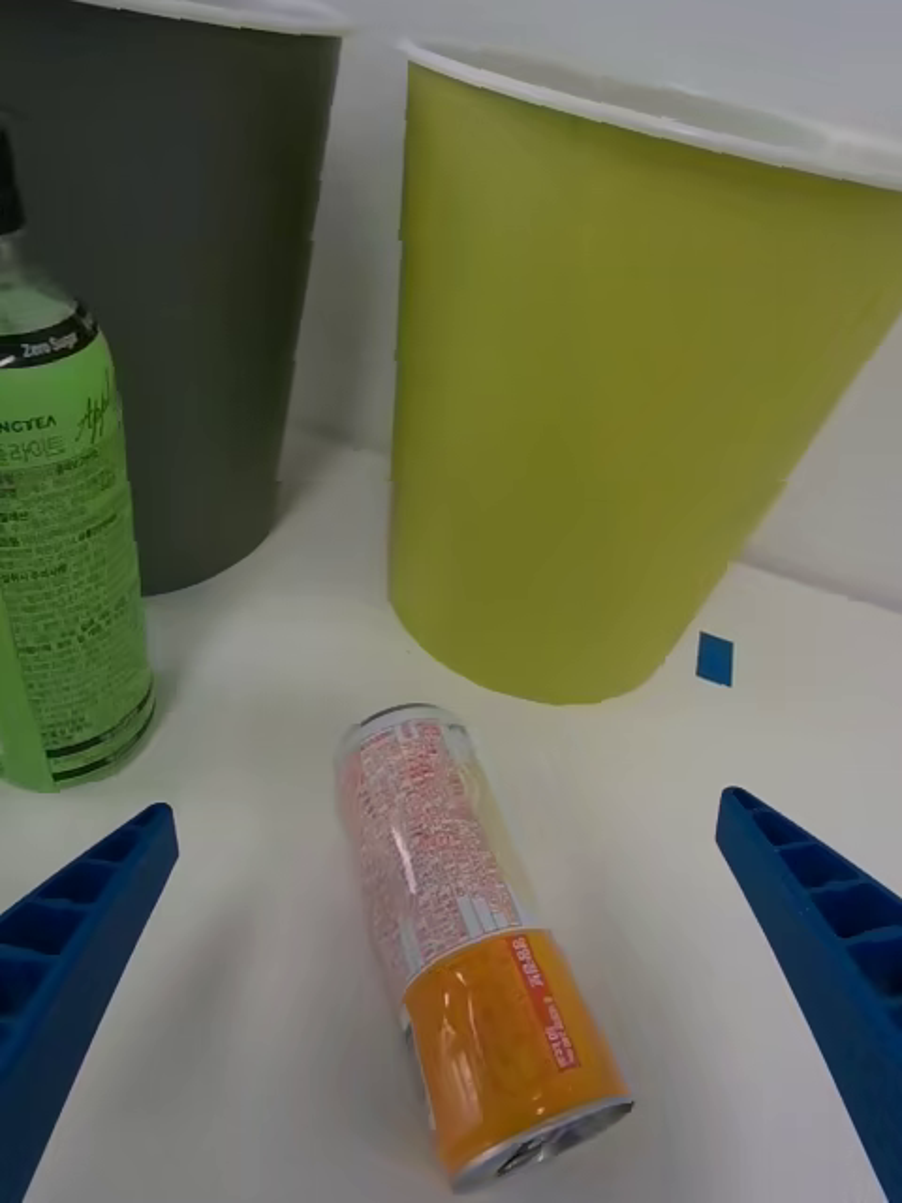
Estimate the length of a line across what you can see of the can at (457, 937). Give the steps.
Actual span: about 4.9 cm
Edges: (384, 970), (533, 905)
Apparent span = sqrt((533 - 384)^2 + (970 - 905)^2) = 163 px
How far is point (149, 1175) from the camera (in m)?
0.191
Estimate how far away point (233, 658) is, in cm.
33.1
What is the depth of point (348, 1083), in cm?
21.4
